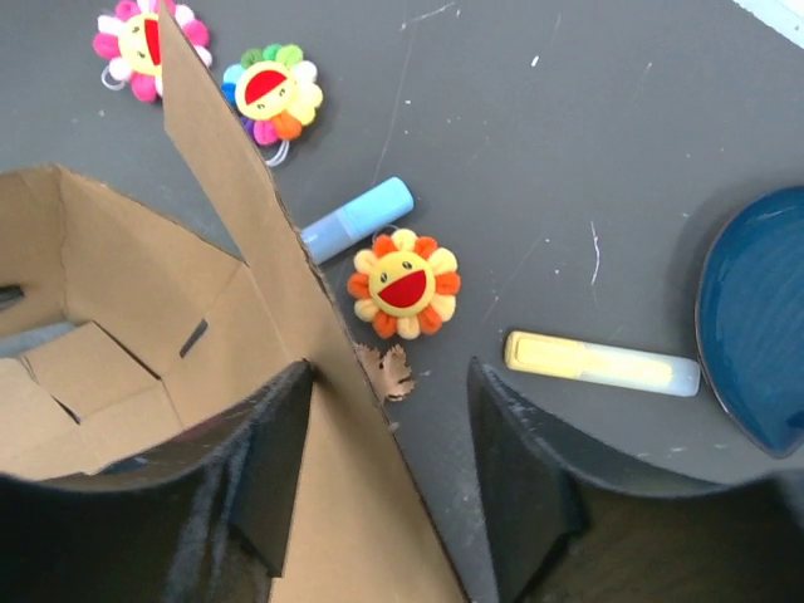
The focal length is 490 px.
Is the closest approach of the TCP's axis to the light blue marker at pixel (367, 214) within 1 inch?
no
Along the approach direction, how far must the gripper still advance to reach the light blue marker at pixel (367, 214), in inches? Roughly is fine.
Around 6 inches forward.
